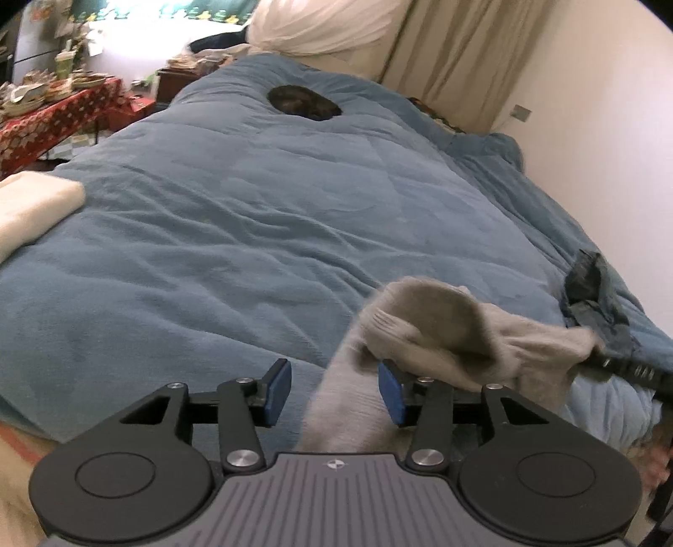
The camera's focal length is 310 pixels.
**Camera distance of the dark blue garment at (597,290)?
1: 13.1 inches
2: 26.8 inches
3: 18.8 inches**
3

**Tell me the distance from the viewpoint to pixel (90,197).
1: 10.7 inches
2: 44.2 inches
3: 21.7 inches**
1

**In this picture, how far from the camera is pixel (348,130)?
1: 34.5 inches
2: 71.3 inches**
1

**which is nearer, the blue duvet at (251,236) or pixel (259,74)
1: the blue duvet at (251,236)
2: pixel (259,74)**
1

